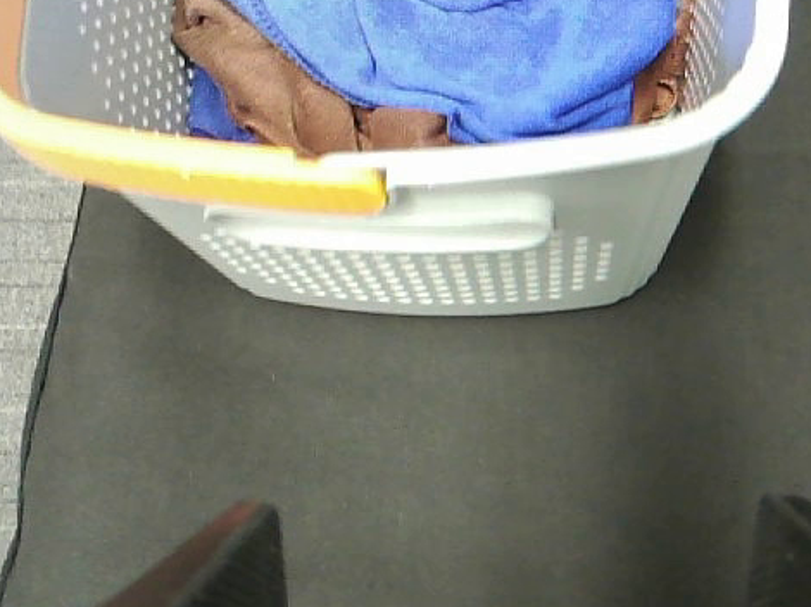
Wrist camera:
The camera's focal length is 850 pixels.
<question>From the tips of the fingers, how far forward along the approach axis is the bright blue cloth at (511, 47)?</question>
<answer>32.9 cm.</answer>
